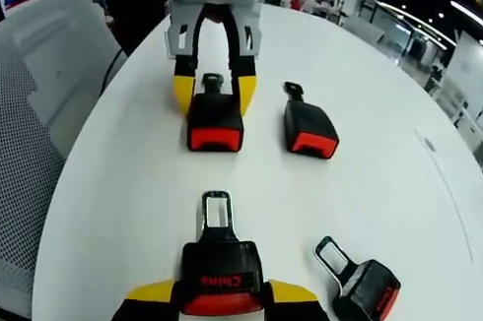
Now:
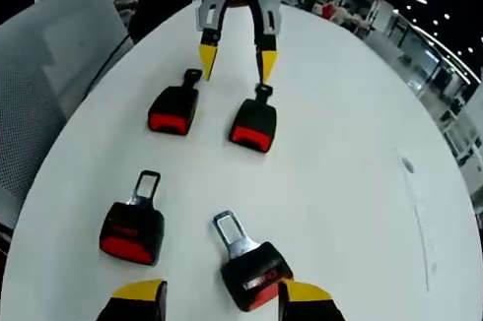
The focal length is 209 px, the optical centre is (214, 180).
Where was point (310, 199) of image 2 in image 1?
[376, 199]
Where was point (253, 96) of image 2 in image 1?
[287, 97]
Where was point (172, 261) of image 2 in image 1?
hidden
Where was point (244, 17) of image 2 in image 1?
hidden
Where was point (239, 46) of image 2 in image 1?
hidden
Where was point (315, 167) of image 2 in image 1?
[369, 165]
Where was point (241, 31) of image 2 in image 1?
hidden
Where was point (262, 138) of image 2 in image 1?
[324, 142]
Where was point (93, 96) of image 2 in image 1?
[96, 120]
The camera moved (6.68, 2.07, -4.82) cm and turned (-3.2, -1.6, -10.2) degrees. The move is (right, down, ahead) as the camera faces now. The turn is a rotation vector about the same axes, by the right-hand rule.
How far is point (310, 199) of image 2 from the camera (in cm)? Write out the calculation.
Match in image 1: (376, 199)
Lens distortion: too large to triangulate
Depth ≈ 22.5 cm
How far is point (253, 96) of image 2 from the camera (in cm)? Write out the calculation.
Match in image 1: (287, 97)
Lens distortion: too large to triangulate
Depth ≈ 31.1 cm
